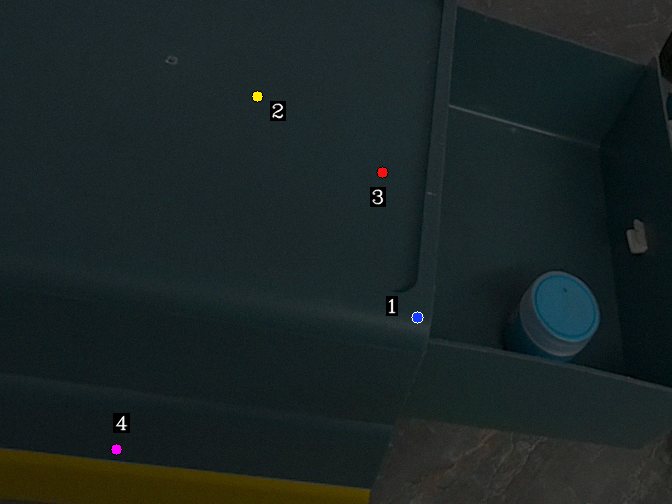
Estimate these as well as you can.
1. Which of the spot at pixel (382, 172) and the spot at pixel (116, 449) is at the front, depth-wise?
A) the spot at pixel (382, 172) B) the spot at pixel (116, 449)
A
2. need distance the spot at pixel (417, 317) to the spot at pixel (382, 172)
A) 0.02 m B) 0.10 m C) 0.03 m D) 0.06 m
D
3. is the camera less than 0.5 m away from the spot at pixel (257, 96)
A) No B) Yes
B
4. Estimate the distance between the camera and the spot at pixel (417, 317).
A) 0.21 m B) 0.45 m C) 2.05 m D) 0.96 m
A
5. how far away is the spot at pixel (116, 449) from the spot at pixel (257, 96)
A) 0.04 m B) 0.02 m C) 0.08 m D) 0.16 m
D
